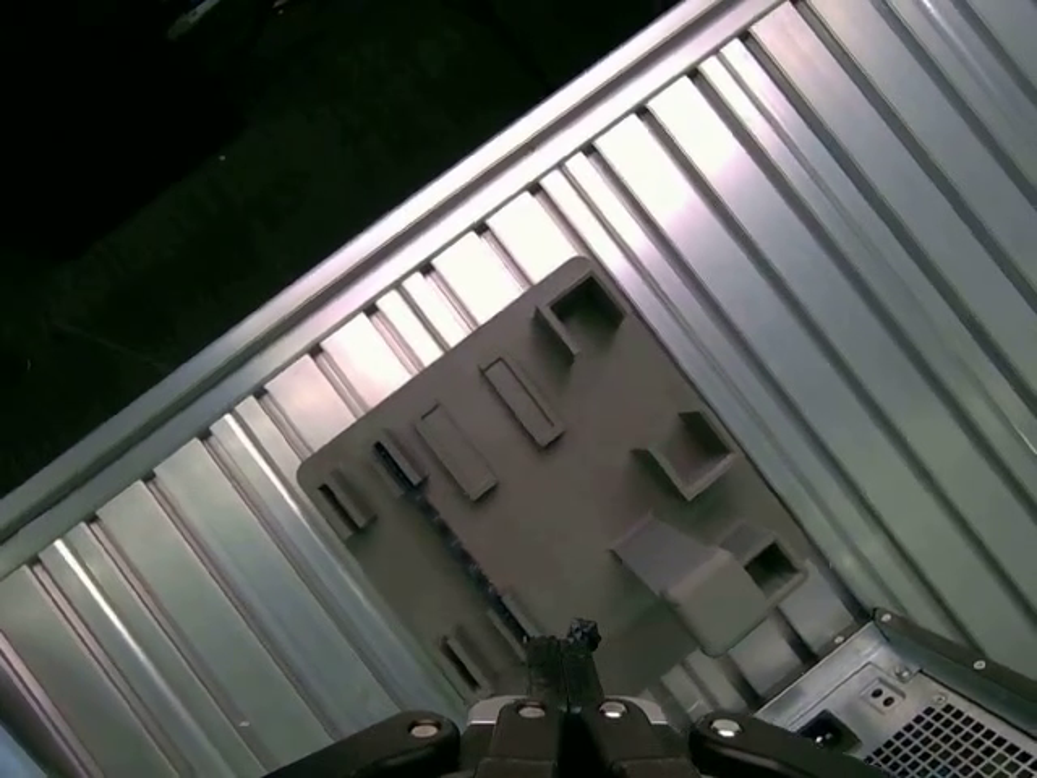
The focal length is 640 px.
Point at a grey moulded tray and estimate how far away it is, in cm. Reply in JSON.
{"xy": [548, 478], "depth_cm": 36.1}
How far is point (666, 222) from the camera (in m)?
0.38
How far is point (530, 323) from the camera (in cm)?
36.5
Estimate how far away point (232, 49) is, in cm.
117.2
